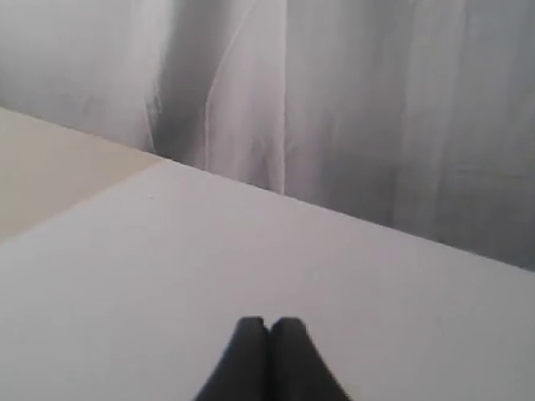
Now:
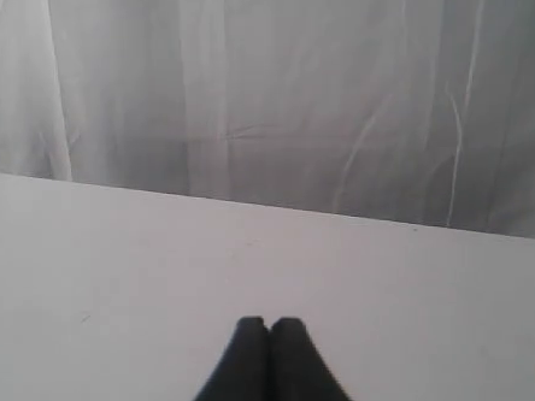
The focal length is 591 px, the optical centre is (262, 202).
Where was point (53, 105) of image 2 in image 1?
[277, 114]
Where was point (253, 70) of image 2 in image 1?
[482, 108]
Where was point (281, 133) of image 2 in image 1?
[501, 174]
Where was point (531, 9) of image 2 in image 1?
out of view
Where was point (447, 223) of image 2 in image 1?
out of view
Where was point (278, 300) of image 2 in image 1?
[474, 381]
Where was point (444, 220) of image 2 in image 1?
out of view
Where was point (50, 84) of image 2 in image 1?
[276, 96]
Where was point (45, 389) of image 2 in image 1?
out of view
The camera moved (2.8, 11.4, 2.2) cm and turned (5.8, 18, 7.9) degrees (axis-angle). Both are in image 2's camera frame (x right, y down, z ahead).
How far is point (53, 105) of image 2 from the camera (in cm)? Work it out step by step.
In image 1: (277, 114)
Lens distortion: small
With the camera's turn undone = (277, 114) rotated by (-5.8, -18, -7.9) degrees = (79, 184)
Shift in y = 184 - 105 = 79 px
Pixels from centre = 184 - 202 = -18 px
Depth = (focal length * move down - pixels from centre * move ahead) / shift = (591 * 11.4 - (-18) * 2.2) / 79 = (6737.4 - (-39.6)) / 79 = 6777 / 79 = 85.8 cm
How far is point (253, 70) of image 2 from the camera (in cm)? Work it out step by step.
In image 1: (482, 108)
Lens distortion: small
With the camera's turn undone = (482, 108) rotated by (-5.8, -18, -7.9) degrees = (276, 158)
Shift in y = 158 - 70 = 88 px
Pixels from centre = 158 - 202 = -44 px
Depth = (focal length * move down - pixels from centre * move ahead) / shift = (591 * 11.4 - (-44) * 2.2) / 88 = (6737.4 - (-96.8)) / 88 = 6834.2 / 88 = 77.7 cm
